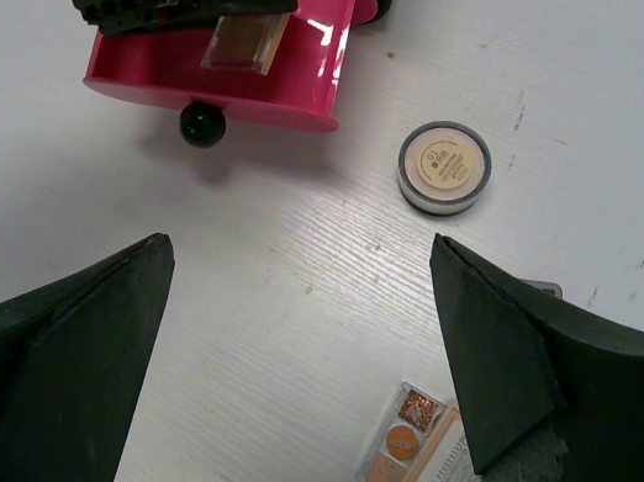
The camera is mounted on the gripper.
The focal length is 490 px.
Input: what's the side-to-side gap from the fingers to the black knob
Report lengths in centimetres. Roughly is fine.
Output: left: 7 centimeters
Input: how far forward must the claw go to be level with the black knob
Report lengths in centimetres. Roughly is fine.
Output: 15 centimeters
